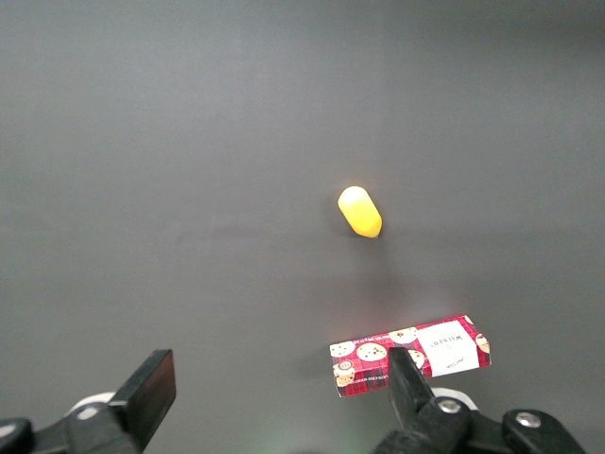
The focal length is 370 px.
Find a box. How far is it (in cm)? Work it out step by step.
Position in the image: (444, 347)
Opposite edges: (333, 371), (485, 338)
Size in pixels = sqrt((485 - 333)^2 + (371 - 338)^2) = 156 px
Actual size ≈ 24.8 cm
Depth = focal length * actual size / size in pixels = 370 * 24.8 / 156 = 58.8 cm
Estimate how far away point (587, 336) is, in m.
0.633
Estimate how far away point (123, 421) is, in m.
0.103
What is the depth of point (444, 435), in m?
0.085
